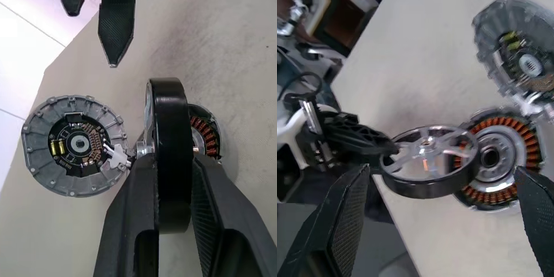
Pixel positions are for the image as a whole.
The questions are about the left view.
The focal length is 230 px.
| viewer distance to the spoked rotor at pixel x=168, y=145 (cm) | 9 |
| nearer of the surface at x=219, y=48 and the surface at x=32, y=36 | surface at x=219, y=48 |
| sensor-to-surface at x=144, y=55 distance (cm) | 31 |
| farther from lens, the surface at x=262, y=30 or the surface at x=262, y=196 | surface at x=262, y=30 |
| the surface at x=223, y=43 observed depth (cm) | 21 |
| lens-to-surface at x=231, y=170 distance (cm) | 16 |
